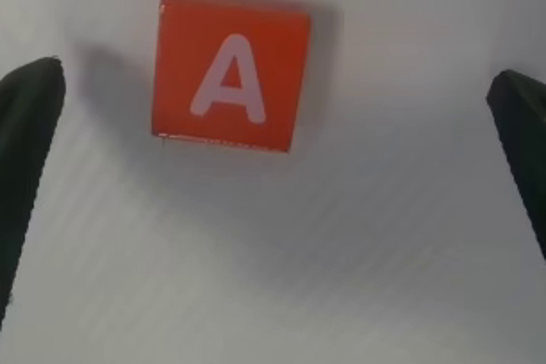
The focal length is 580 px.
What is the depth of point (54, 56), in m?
0.134
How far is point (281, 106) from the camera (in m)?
0.118
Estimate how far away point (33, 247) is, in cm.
15.0
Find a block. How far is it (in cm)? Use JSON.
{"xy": [232, 40], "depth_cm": 11.3}
